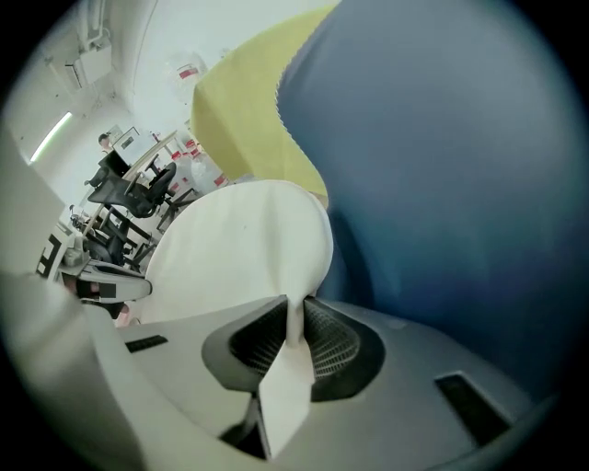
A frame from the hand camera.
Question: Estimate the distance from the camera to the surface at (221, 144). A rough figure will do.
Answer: 0.34 m

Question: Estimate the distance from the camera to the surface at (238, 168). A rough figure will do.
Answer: 0.41 m

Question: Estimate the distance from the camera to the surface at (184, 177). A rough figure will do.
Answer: 1.49 m

